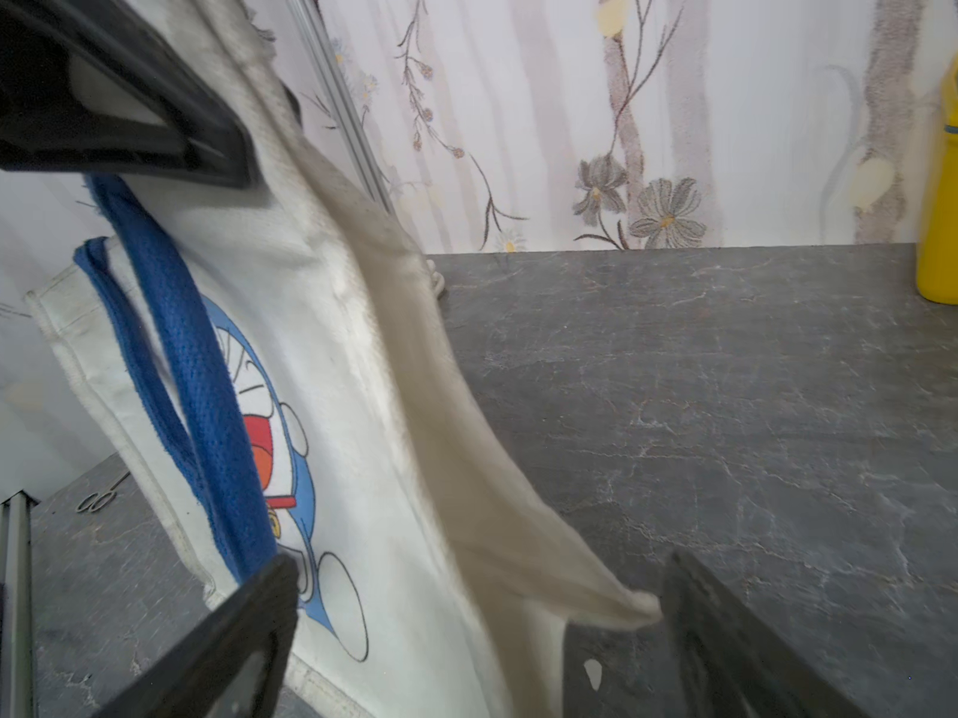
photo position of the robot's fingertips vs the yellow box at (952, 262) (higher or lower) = Lower
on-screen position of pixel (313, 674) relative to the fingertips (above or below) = Below
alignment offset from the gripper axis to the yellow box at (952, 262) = Right: 37.1cm / up: 0.3cm
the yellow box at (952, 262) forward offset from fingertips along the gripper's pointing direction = 24.9cm
